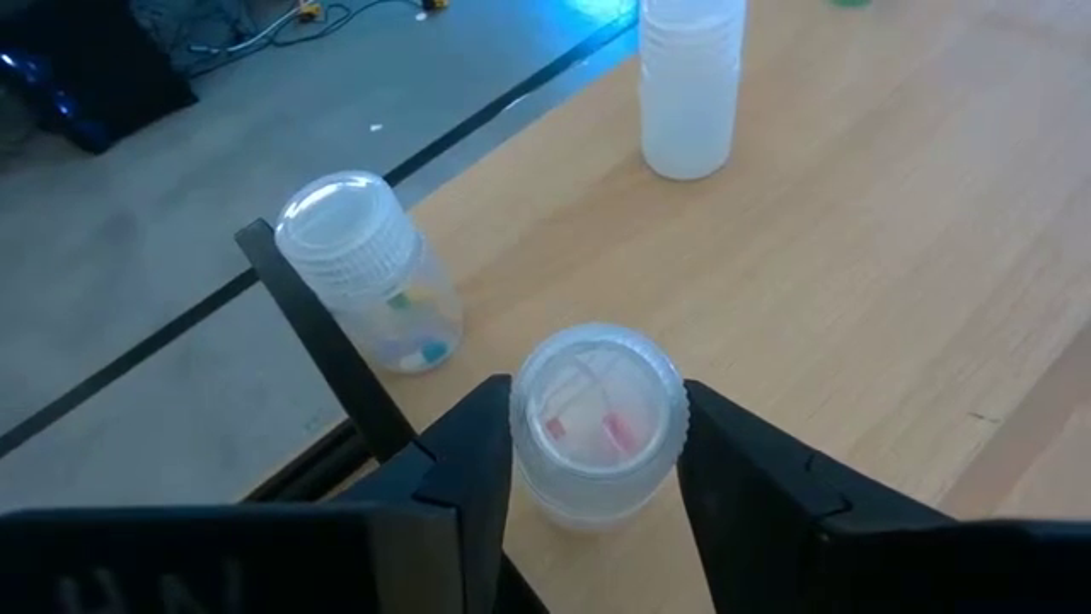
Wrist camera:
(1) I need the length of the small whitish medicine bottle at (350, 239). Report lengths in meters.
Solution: 0.066 meters
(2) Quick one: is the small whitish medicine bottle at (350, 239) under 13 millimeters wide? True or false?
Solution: false
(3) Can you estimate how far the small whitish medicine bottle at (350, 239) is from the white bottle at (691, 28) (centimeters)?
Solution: 11.6 centimeters
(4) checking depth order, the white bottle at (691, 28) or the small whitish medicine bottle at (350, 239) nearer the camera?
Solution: the small whitish medicine bottle
